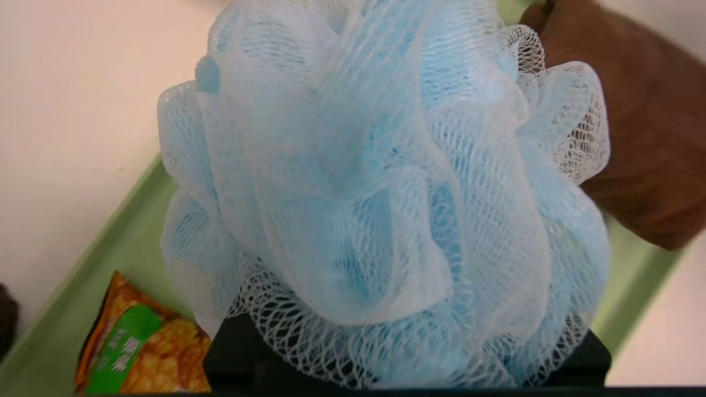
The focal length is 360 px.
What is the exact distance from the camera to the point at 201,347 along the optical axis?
0.547ft

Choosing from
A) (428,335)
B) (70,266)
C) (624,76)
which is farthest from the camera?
(70,266)

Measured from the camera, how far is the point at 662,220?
162 mm

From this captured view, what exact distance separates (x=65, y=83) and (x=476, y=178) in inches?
9.78

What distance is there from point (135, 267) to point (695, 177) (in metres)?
0.28

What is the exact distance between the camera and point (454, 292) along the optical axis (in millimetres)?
68

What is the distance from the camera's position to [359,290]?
0.07 m

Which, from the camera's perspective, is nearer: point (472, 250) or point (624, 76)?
point (472, 250)

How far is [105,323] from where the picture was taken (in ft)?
0.55

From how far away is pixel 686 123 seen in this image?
151 millimetres

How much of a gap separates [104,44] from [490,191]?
243 millimetres

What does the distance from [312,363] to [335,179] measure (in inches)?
1.43

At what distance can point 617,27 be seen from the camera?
0.16 meters

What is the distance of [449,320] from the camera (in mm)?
67

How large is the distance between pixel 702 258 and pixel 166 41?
13.65 inches

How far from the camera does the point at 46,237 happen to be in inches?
7.91

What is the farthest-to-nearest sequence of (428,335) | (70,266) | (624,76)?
(70,266) → (624,76) → (428,335)

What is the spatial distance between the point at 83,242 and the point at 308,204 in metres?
0.20

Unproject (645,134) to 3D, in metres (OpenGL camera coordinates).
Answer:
(0.124, 0.028, -0.149)

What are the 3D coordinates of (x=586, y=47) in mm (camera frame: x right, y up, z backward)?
(101, 66, -152)

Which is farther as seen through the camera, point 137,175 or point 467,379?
point 137,175

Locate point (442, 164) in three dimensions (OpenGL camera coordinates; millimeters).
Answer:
(18, 7, -70)

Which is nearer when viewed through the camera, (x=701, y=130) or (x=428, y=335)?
(x=428, y=335)
